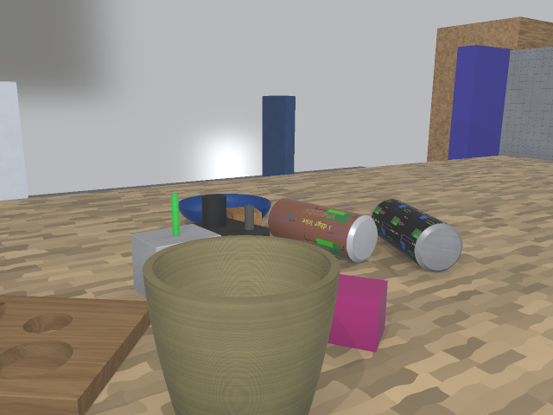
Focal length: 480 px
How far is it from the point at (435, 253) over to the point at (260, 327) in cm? 32.8 centimetres
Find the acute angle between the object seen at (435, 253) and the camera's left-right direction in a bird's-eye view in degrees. 80 deg
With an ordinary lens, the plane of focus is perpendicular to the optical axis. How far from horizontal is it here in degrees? 77 deg
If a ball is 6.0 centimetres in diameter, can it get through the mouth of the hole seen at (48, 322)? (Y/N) N
